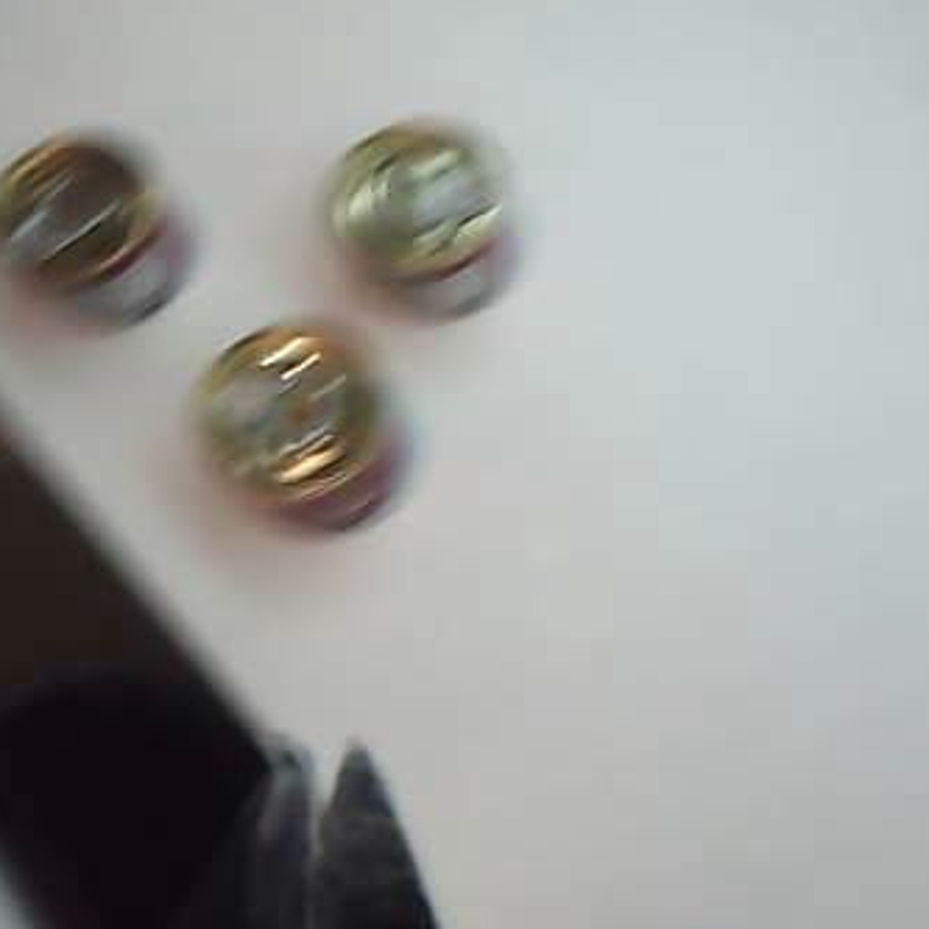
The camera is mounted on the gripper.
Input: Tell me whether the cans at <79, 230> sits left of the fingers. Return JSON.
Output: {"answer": true}
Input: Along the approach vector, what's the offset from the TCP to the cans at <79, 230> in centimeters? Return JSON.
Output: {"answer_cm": 27.8}
